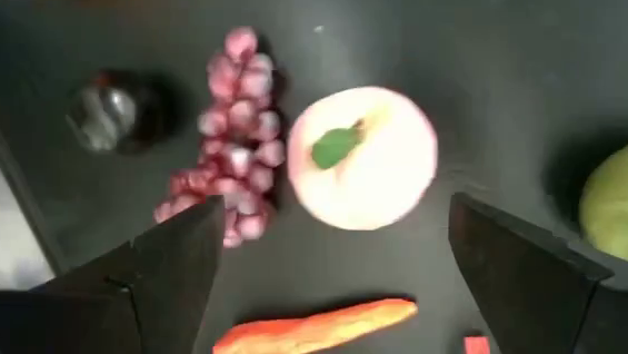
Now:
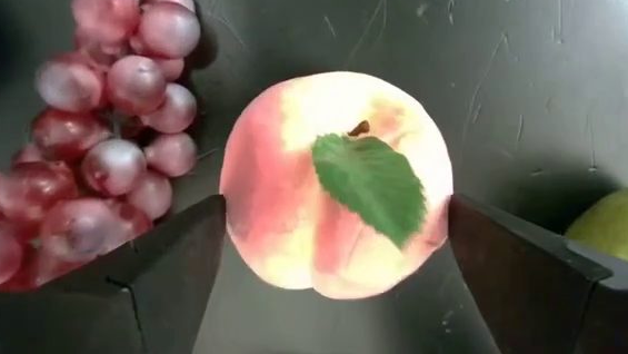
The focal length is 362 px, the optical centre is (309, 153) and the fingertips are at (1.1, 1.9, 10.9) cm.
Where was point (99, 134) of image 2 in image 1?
[229, 145]
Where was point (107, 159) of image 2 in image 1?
[232, 159]
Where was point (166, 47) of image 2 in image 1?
[253, 94]
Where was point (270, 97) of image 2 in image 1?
[304, 114]
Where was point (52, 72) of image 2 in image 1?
[203, 117]
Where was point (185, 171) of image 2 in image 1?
[279, 163]
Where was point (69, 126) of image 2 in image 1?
[213, 144]
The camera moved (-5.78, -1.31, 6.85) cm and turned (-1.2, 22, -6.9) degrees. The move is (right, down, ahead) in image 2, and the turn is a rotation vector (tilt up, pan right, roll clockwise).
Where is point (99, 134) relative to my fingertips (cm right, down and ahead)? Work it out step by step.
Same point in image 1: (229, 145)
Lens distortion: small
With the camera's turn undone = (229, 145) rotated by (1.2, -22, 6.9) degrees = (63, 114)
Parallax in x = 63 − 99 = -36 px
Pixels from centre = 63 − 309 = -246 px
Depth = (focal length × move right − pixels from centre × move ahead) ÷ parallax = (362 × (-5.78) − (-246) × 6.85) ÷ (-36) = (-2092.36 − (-1685.1)) ÷ (-36) = -407.26 ÷ (-36) = 11.3 cm
Right of the camera = (x − centre x) × depth ÷ focal length = (99 − 309) × 11.3 ÷ 362 = -6.6 cm
Down from the camera = (y − centre y) × depth ÷ focal length = (134 − 153) × 11.3 ÷ 362 = -0.6 cm
Offset = (right, down, depth) − fingertips = (-6.6, -0.6, 11.3) − (1.1, 1.9, 10.9) = (-7.7, -2.5, 0.4) cm
Between the fingers? no
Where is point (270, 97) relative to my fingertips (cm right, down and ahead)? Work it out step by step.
Same point in image 1: (304, 114)
Lens distortion: small
With the camera's turn undone = (304, 114) rotated by (1.2, -22, 6.9) degrees = (163, 93)
Parallax in x = 163 − 270 = -107 px
Pixels from centre = 163 − 309 = -146 px
Depth = (focal length × move right − pixels from centre × move ahead) ÷ parallax = (362 × (-5.78) − (-146) × 6.85) ÷ (-107) = (-2092.36 − (-1000.1)) ÷ (-107) = -1092.26 ÷ (-107) = 10.2 cm
Right of the camera = (x − centre x) × depth ÷ focal length = (270 − 309) × 10.2 ÷ 362 = -1.1 cm
Down from the camera = (y − centre y) × depth ÷ focal length = (97 − 153) × 10.2 ÷ 362 = -1.6 cm
Offset = (right, down, depth) − fingertips = (-1.1, -1.6, 10.2) − (1.1, 1.9, 10.9) = (-2.2, -3.5, -0.7) cm
Between the fingers? no
